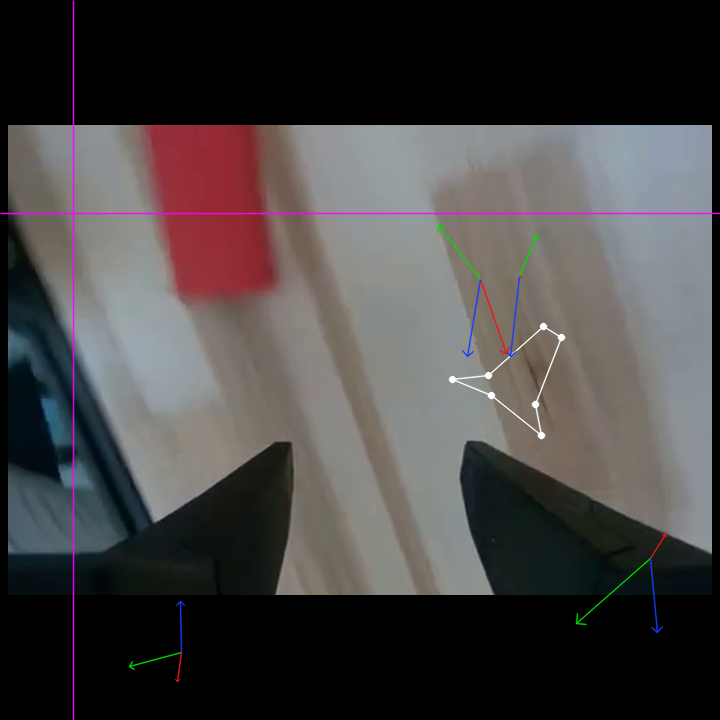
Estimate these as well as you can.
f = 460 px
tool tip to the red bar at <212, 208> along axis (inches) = 1.6
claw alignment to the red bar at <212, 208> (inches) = left 1.8 / up 2.2
